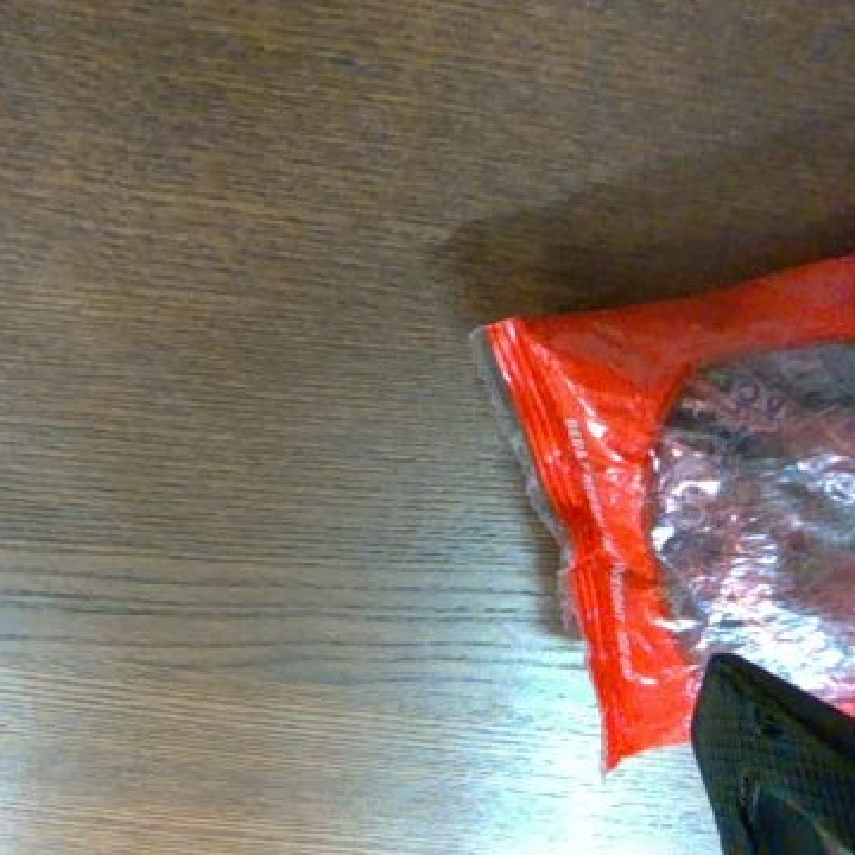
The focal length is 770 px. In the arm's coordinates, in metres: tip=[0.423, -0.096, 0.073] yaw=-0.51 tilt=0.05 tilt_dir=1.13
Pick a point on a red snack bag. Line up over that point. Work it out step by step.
Red snack bag: pixel (799, 431)
Going straight down, the gripper lands at: (320, 436)
Offset right in the picture ≈ 0.087 m
Offset up in the picture ≈ 0.015 m
Picture right, in the arm's axes = (cos(yaw), sin(yaw)) = (cos(-0.51), sin(-0.51)) = (0.873, -0.488)
Picture up, in the arm's axes = (-sin(yaw), cos(yaw)) = (0.488, 0.873)
Move = offset right · picture right + offset up · picture up = 0.087 · (0.873, -0.488) + 0.015 · (0.488, 0.873) = (0.083, -0.029) m
Goal = tip + move = (0.423, -0.096) + (0.083, -0.029) = (0.506, -0.125) m
Distance to move = √(0.083² + (-0.029)²) = 0.088 m
Already lined up (within 0.02 m)? 0.088 ≥ 0.02, so no
